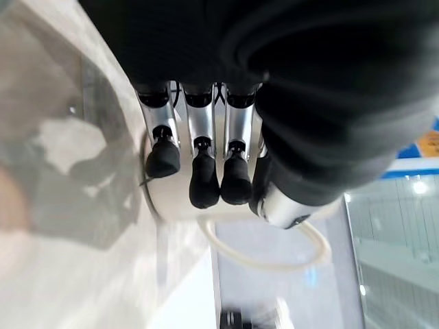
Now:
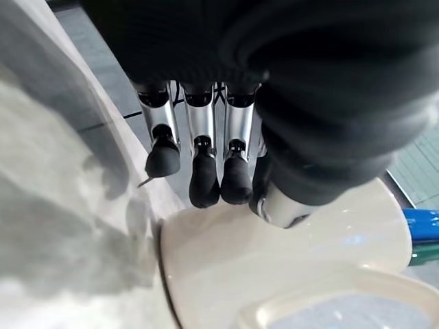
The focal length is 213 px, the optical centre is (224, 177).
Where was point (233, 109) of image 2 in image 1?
on the gripper
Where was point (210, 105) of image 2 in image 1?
on the gripper
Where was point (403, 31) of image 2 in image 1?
on the gripper
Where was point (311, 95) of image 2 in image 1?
on the gripper
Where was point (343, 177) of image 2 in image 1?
on the gripper
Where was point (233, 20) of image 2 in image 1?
on the gripper
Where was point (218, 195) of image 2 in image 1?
on the gripper
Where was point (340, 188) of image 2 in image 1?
on the gripper
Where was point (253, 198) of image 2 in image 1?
on the gripper
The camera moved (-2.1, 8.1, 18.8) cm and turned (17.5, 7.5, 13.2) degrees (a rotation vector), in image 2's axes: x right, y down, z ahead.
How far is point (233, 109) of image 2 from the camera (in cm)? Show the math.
Match in image 1: it moves with the camera, so can't triangulate
Depth ~ 13.2 cm
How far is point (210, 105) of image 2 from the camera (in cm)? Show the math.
Match in image 1: it moves with the camera, so can't triangulate
Depth ~ 14.5 cm
